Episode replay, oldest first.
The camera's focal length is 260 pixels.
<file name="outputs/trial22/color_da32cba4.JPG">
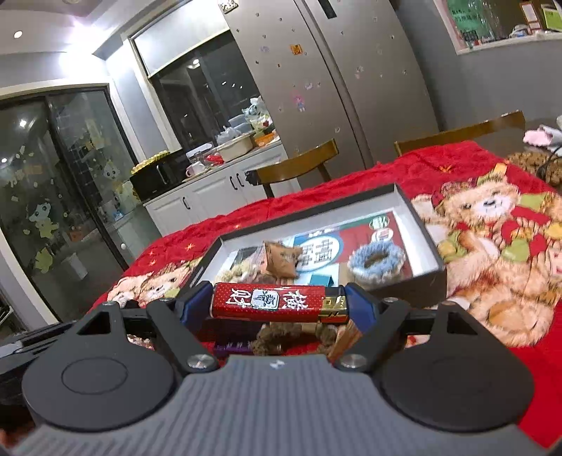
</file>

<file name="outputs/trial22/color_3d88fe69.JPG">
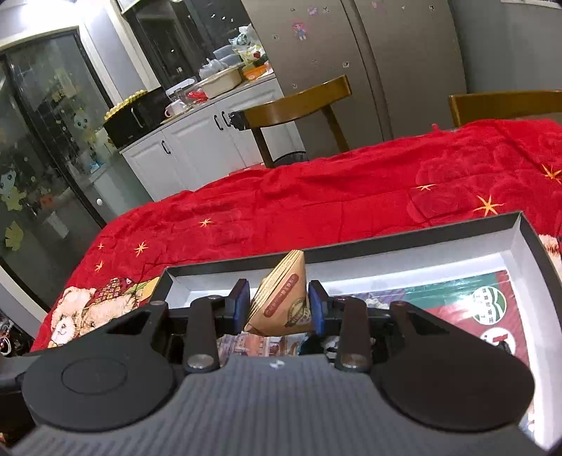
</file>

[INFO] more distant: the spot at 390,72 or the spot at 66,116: The spot at 66,116
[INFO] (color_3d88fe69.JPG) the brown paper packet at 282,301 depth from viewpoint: 123 millimeters
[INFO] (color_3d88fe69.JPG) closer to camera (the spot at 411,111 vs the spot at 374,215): The spot at 374,215
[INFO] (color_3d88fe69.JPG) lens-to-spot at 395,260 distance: 177 millimeters
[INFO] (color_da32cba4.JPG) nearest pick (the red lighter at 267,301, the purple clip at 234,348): The red lighter
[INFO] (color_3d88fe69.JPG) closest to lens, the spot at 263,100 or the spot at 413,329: The spot at 413,329
